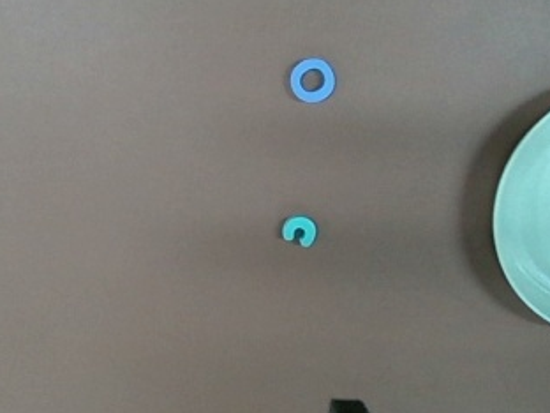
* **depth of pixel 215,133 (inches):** 20
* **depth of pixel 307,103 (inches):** 21
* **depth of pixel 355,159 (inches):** 21
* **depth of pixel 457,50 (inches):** 21
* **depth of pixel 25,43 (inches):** 19
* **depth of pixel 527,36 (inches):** 21
